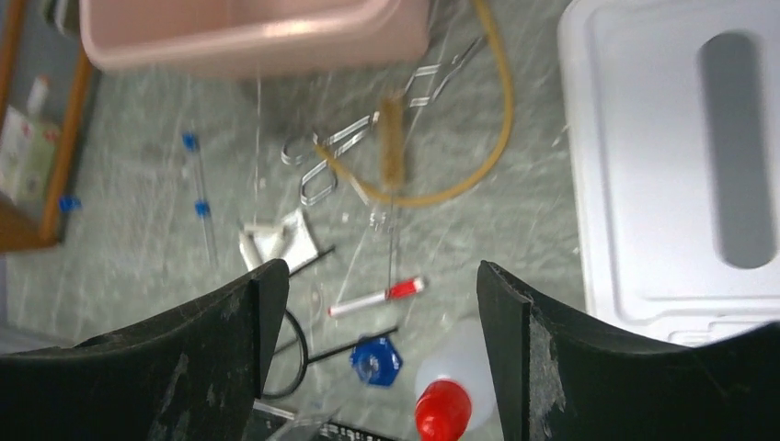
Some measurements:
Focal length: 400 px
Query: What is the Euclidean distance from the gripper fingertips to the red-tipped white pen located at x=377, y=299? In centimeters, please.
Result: Estimated at 26 centimeters.
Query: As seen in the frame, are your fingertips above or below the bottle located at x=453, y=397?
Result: The fingertips appear above the bottle located at x=453, y=397 in the frame.
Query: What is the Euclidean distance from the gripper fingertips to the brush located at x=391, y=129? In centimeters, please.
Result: Estimated at 26 centimeters.
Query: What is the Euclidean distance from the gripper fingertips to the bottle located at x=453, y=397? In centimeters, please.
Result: Estimated at 14 centimeters.
